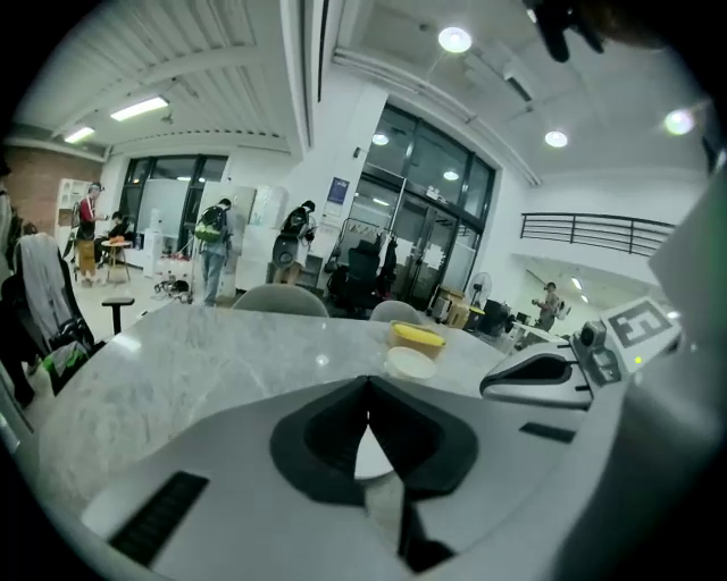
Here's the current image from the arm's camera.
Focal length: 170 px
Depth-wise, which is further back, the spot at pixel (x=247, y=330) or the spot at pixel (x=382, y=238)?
The spot at pixel (x=382, y=238)
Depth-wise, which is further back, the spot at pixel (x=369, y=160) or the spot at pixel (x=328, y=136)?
The spot at pixel (x=369, y=160)
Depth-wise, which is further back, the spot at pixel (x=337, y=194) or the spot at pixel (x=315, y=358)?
The spot at pixel (x=337, y=194)
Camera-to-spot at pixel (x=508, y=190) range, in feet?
11.0 ft
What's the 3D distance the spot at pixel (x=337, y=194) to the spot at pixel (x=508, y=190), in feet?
14.6 ft
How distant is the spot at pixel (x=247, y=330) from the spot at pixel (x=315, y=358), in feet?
0.6 ft
